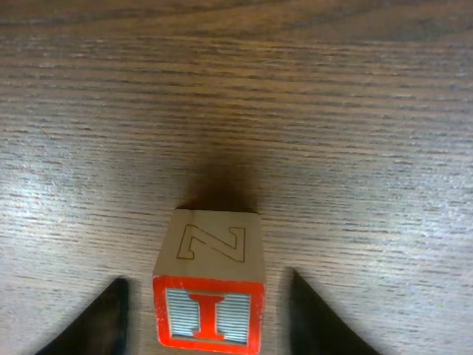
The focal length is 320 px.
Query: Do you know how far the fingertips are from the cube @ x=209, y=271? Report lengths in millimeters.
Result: Around 15 millimeters
